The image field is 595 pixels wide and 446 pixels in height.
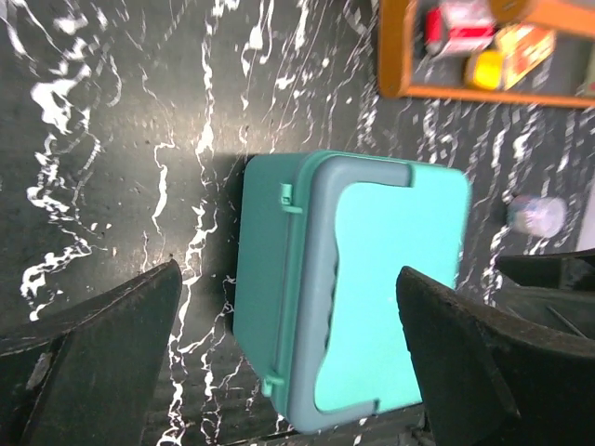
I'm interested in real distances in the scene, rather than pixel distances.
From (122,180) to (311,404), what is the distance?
9.64 inches

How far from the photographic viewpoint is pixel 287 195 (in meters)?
0.253

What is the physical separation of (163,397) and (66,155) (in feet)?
0.839

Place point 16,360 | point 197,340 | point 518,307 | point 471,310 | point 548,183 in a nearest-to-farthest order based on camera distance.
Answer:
1. point 16,360
2. point 471,310
3. point 518,307
4. point 197,340
5. point 548,183

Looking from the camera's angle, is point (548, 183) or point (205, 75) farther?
point (548, 183)

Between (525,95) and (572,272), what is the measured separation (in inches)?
11.28

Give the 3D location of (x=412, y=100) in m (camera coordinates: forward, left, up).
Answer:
(0.448, -0.150, 0.154)

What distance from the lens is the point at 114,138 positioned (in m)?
0.314

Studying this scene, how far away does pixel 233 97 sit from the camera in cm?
35.2

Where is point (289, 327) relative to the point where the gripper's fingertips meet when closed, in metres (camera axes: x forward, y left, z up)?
(0.115, -0.001, -0.055)

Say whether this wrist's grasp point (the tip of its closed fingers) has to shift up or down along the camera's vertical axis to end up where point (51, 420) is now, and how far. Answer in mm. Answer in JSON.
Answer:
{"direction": "down", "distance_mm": 20}

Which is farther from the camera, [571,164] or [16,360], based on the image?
[571,164]

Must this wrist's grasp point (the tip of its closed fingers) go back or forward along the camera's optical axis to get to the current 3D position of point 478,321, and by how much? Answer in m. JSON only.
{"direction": "back", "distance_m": 0.063}

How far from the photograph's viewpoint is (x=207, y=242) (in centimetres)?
36.8

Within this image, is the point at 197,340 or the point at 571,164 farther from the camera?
the point at 571,164

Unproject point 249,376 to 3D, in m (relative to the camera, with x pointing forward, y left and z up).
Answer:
(0.420, 0.048, -0.175)

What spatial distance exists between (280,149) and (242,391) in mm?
278

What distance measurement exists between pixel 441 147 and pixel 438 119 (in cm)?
3.7

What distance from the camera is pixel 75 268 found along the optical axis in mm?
319

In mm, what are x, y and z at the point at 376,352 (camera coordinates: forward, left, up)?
(285, -67, -100)

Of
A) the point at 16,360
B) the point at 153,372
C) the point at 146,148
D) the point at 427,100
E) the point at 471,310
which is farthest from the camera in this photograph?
the point at 427,100

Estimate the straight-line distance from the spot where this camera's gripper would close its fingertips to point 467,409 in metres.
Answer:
0.080

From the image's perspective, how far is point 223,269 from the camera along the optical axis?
1.250 ft

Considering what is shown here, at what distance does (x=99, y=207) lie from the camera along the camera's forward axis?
0.318 meters

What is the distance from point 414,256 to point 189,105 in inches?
9.40

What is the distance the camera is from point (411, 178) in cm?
26.8

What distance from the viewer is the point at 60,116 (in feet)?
0.963
